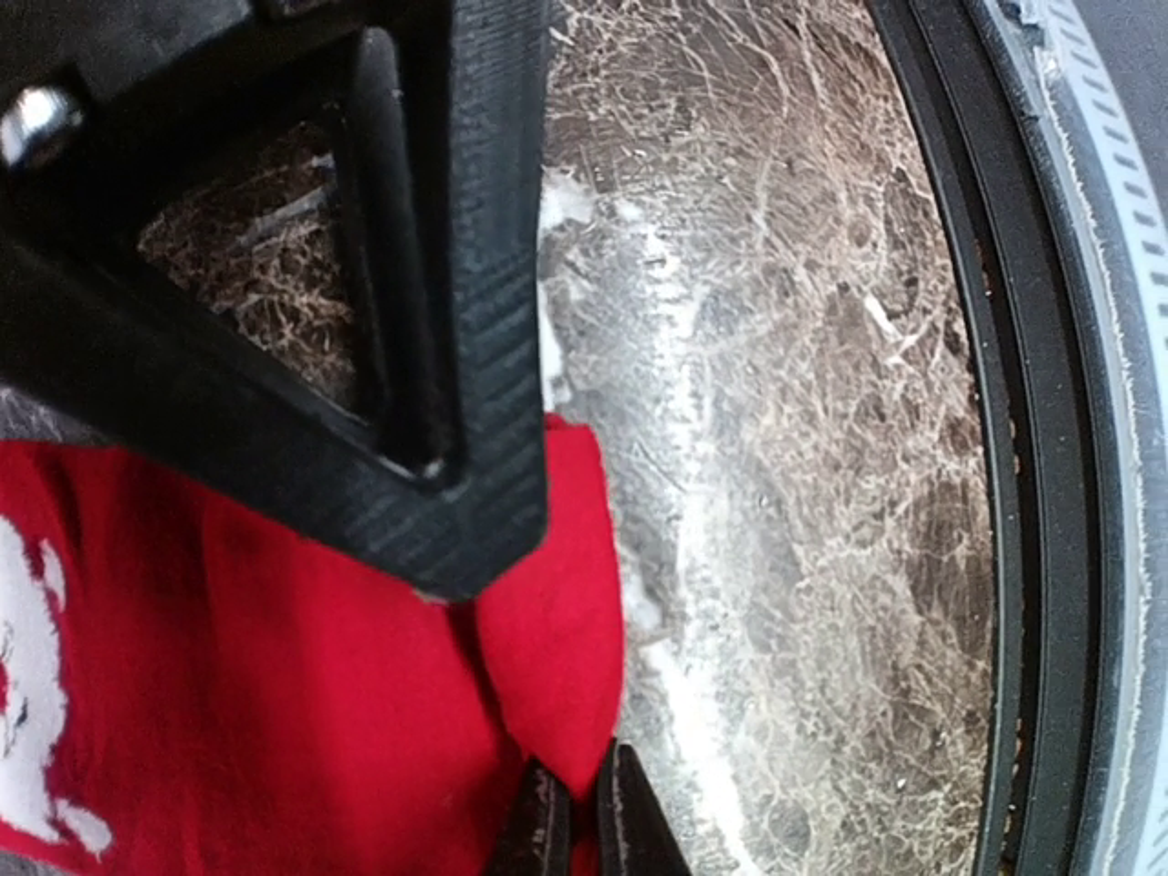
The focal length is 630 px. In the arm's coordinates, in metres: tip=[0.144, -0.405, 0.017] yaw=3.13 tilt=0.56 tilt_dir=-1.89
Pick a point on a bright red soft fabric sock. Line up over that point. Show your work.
Bright red soft fabric sock: pixel (232, 701)
Where the gripper would land: (571, 746)
Gap right in the image ≈ -0.057 m
Gap up in the image ≈ 0.009 m
Image right, in the arm's axes = (cos(yaw), sin(yaw)) = (cos(3.13), sin(3.13)) = (-1.000, 0.012)
Image up, in the arm's axes = (-sin(yaw), cos(yaw)) = (-0.012, -1.000)
Move = gap right × image right + gap up × image up = -0.057 × (-1.000, 0.012) + 0.009 × (-0.012, -1.000) = (0.057, -0.010) m
New position = tip + move = (0.144, -0.405) + (0.057, -0.010) = (0.201, -0.415) m
Length of the move = √(0.057² + (-0.010)²) = 0.058 m
Lined up before moving (within 0.02 m)? 0.058 ≥ 0.02, so no
